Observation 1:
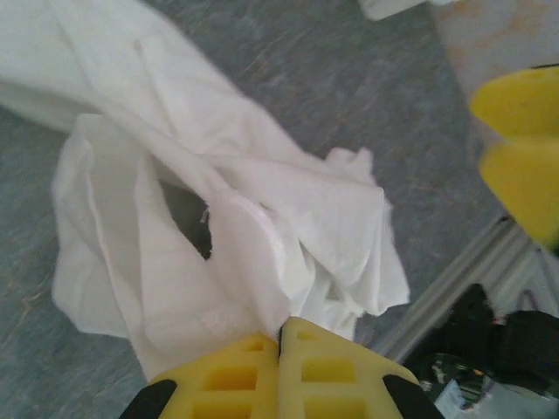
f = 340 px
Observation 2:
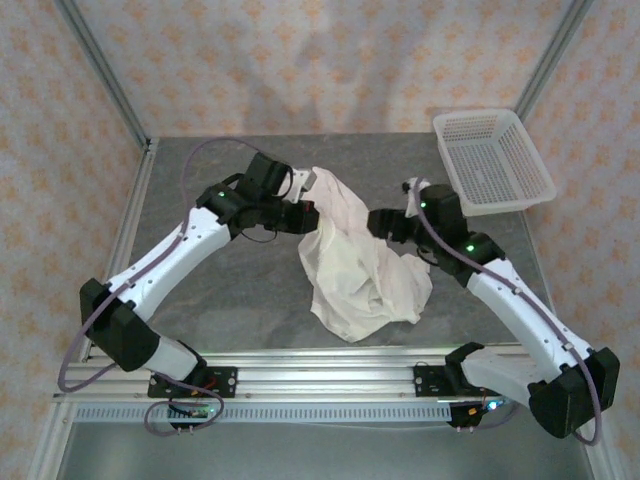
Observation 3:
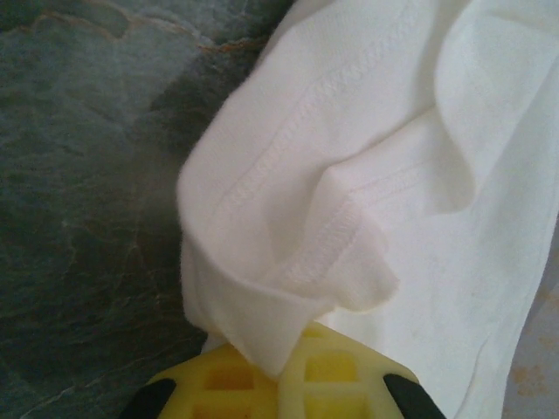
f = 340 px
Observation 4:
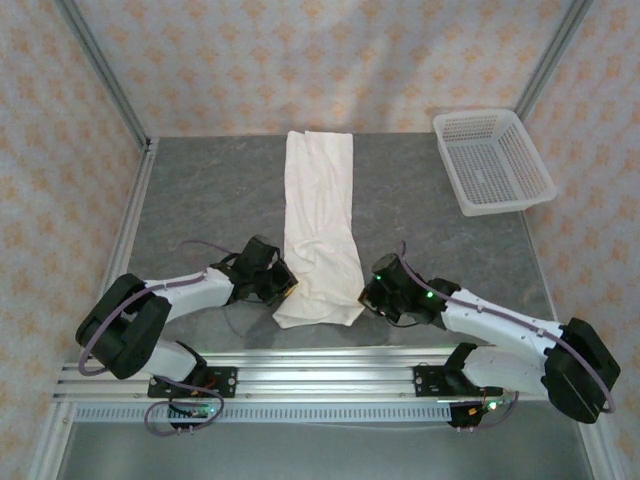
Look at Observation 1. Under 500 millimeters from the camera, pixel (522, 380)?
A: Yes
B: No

A

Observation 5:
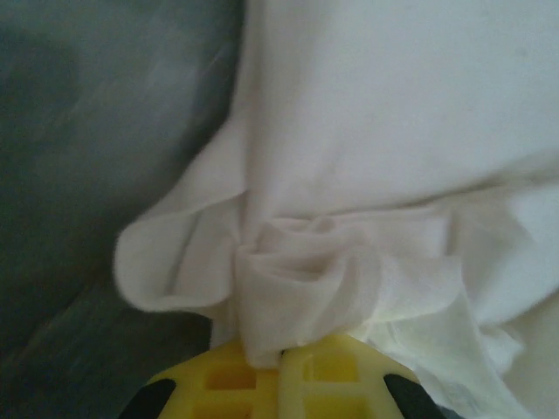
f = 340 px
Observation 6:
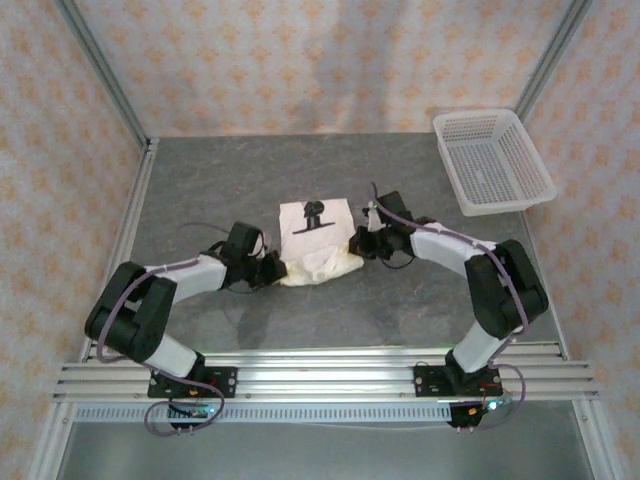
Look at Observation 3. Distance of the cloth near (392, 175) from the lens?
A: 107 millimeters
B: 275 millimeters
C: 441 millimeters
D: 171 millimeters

A

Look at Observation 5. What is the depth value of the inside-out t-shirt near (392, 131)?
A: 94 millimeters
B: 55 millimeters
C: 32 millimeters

A

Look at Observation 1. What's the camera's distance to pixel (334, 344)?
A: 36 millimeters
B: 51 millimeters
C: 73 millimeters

C

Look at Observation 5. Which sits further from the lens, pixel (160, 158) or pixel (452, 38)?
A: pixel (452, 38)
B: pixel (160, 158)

A

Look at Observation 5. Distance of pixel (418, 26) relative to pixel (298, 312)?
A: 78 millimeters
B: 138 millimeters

A

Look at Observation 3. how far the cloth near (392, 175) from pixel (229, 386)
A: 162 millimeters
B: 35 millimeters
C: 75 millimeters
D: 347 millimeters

C

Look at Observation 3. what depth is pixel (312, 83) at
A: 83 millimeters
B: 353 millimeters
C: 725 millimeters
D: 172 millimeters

A

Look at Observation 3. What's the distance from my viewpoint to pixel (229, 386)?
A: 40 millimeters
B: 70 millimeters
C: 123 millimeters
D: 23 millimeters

B

